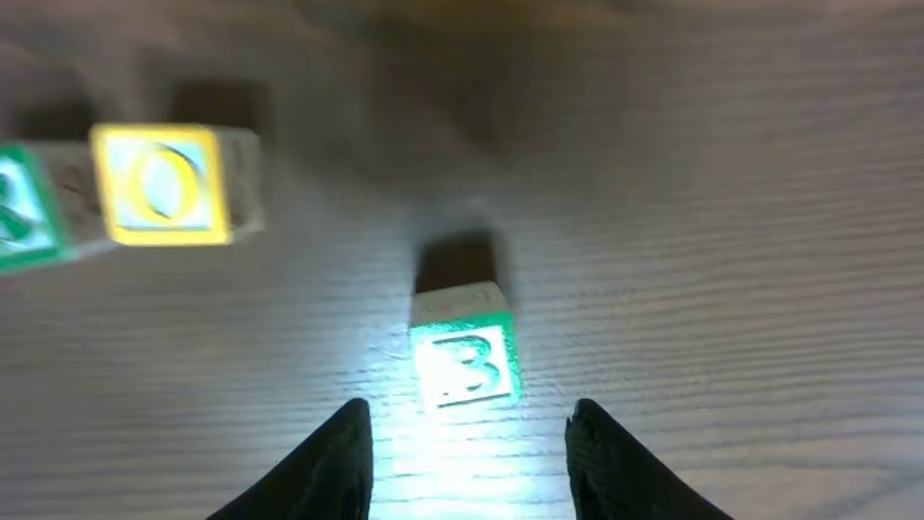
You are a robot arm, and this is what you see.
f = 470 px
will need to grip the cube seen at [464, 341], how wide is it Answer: ~27 millimeters
